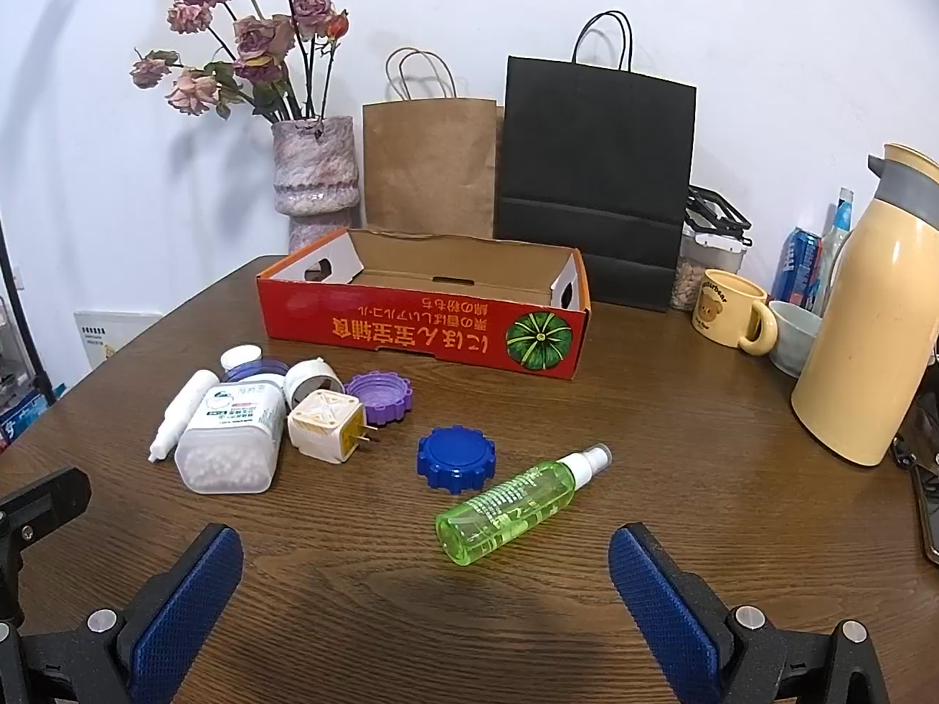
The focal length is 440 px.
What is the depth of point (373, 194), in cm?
61.9
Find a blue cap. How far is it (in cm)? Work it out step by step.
Pixel: (455, 458)
Edges: (417, 459), (495, 459)
Size in the image = 495 - 417 = 78 px
True size ~ 5.1 cm
Distance from the camera = focal length * true size / size in the image = 440 * 5.1 / 78 = 28.8 cm
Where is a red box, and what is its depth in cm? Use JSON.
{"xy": [459, 299], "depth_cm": 37.3}
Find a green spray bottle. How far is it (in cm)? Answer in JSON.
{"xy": [514, 506], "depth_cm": 23.1}
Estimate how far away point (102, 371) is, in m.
0.406
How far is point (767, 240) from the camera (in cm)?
53.6
